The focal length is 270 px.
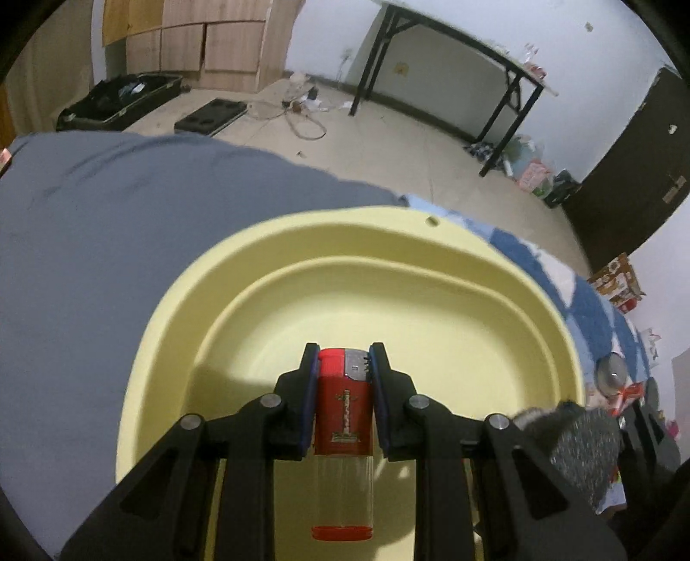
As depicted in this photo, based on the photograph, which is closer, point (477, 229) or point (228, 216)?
point (228, 216)

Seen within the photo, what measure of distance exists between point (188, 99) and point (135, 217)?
1.500 m

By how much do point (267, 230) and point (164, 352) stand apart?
7.2 cm

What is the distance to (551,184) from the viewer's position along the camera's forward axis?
1.391m

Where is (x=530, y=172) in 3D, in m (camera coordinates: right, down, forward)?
(1.299, -0.766, 1.363)

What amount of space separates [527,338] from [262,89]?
5.588 feet

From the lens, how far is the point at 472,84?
1.198 metres

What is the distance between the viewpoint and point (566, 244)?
134.8cm

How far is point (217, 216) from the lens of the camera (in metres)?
0.160

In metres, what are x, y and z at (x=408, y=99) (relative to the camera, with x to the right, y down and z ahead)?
(0.442, -1.240, 1.428)

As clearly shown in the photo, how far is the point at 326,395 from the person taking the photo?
9.4cm

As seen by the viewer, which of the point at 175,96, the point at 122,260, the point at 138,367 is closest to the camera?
the point at 138,367

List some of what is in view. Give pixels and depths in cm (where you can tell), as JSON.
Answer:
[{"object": "red lighter", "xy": [343, 414], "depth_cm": 9.2}, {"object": "speckled tin", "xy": [578, 453]}, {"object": "black-legged table", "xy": [463, 36]}, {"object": "pale yellow oval basin", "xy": [268, 242], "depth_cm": 11.7}, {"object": "grey round tin", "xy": [610, 373]}, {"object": "grey cloth", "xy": [108, 216]}]

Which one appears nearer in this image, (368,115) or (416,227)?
(416,227)

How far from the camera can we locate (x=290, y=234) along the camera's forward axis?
0.120m

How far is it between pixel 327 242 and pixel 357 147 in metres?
1.124

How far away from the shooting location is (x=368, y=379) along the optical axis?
9.8cm

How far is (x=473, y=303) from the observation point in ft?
0.501
